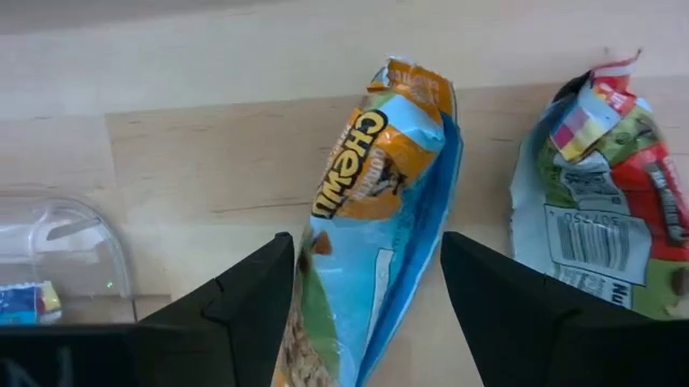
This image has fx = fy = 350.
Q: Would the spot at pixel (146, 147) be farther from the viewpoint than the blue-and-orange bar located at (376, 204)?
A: Yes.
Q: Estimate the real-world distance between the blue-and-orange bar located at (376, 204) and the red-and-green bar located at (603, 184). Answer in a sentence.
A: The distance from the blue-and-orange bar located at (376, 204) to the red-and-green bar located at (603, 184) is 5.6 centimeters.
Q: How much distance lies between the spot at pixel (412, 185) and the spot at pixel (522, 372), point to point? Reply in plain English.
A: Straight-line distance, the spot at pixel (412, 185) to the spot at pixel (522, 372): 5.0 centimeters.
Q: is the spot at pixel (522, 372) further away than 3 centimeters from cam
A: Yes.
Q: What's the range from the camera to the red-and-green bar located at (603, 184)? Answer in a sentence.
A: The depth of the red-and-green bar located at (603, 184) is 8.4 centimeters.
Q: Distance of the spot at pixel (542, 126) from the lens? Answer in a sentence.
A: The camera sees the spot at pixel (542, 126) at a depth of 8.8 centimeters.
